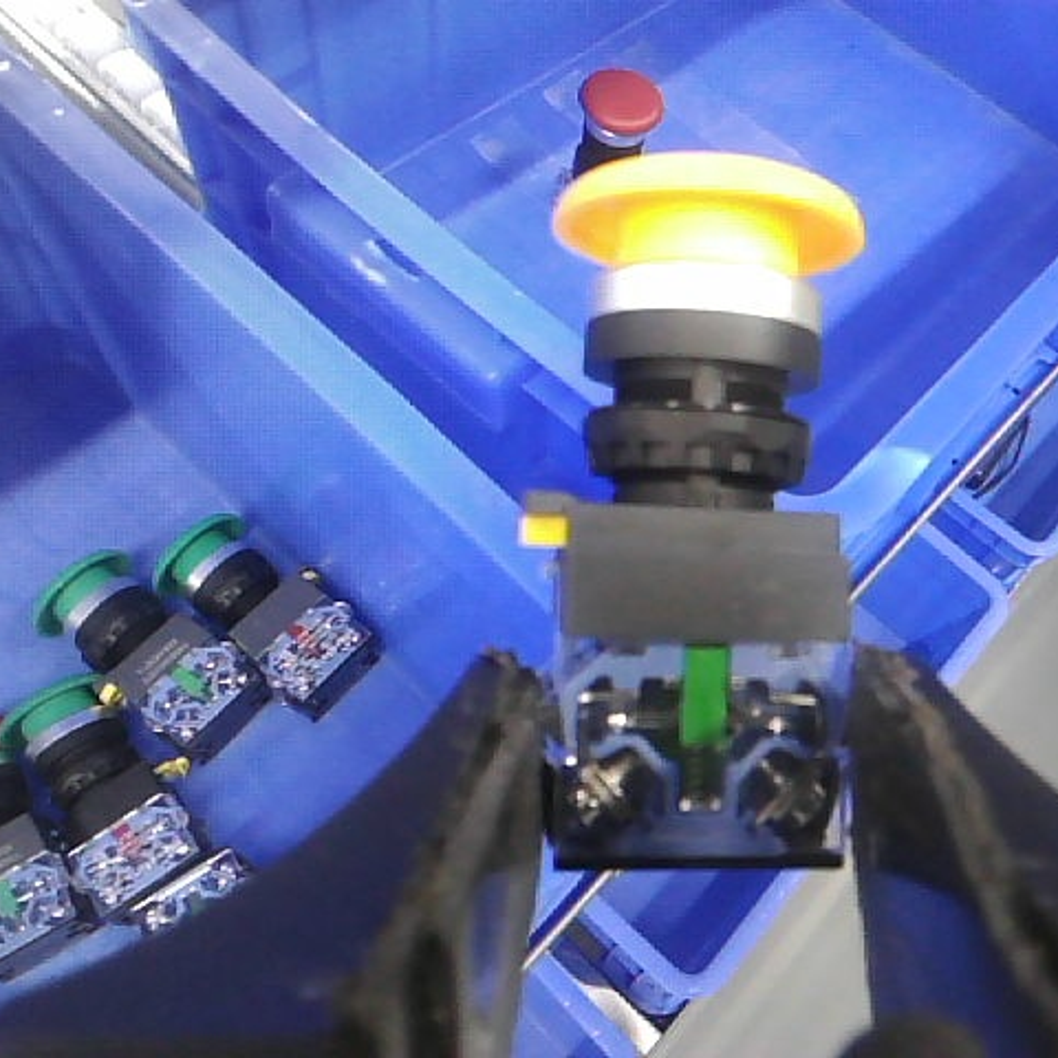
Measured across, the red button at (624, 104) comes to 1.5 inches.
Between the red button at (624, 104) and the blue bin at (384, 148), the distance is 4.4 inches.
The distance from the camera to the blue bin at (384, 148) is 19.6 inches.
